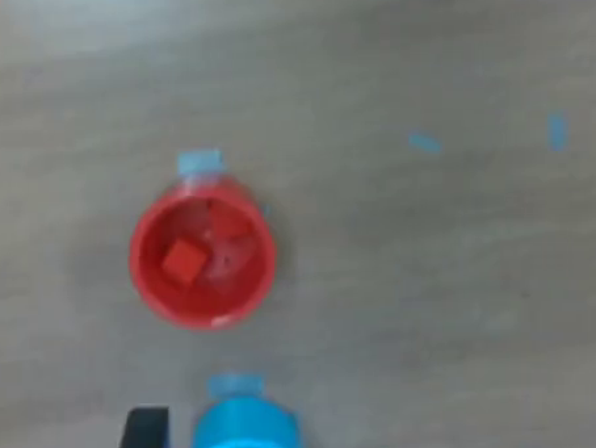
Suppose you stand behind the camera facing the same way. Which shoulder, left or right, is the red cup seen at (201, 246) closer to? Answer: left
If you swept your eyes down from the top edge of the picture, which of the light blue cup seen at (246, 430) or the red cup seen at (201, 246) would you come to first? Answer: the red cup
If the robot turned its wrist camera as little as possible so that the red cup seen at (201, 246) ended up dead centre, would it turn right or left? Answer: left
